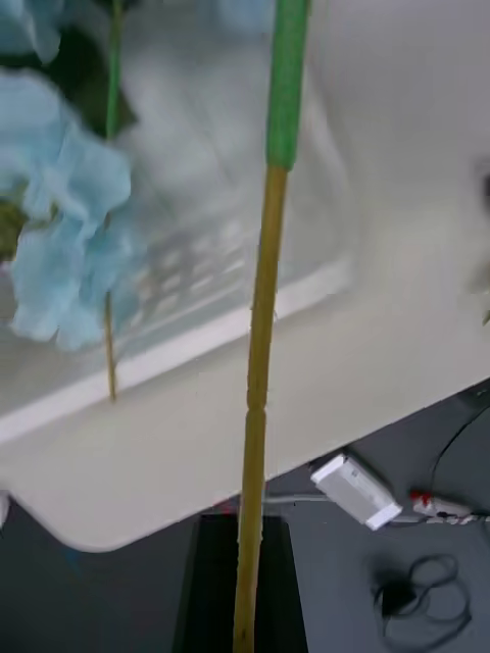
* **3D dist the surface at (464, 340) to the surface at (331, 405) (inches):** 5
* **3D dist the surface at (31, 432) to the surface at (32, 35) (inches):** 12
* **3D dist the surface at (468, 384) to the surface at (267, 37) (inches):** 13
